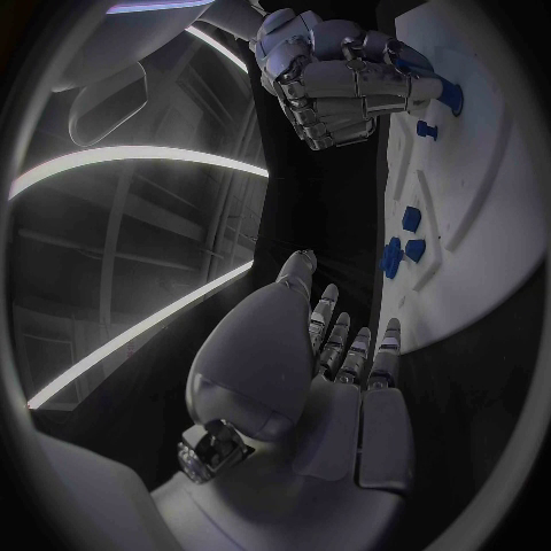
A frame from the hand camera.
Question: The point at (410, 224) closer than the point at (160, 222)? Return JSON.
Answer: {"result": true}

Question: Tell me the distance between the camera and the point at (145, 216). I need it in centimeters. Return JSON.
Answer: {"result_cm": 138}

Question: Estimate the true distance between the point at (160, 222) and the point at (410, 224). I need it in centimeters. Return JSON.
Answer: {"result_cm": 218}

